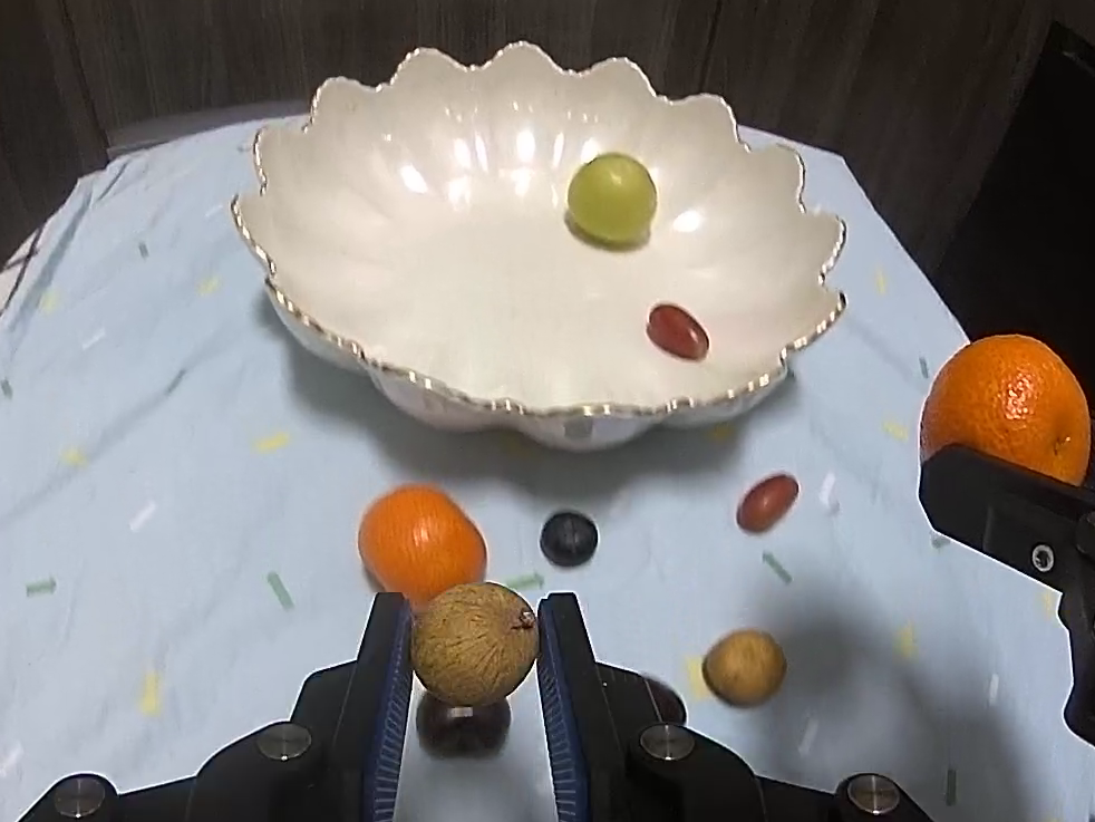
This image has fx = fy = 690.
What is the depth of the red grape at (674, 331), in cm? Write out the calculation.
True size ≈ 3.3 cm
Endpoints: (649, 314), (707, 353)
Size in pixels = √((707 - 649)² + (353 - 314)²) = 70 px
Distance from the camera = focal length · true size / size in pixels = 690 · 3.3 / 70 = 32.5 cm
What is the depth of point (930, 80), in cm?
55.9
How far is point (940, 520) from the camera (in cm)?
11.5
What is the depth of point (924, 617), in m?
0.235
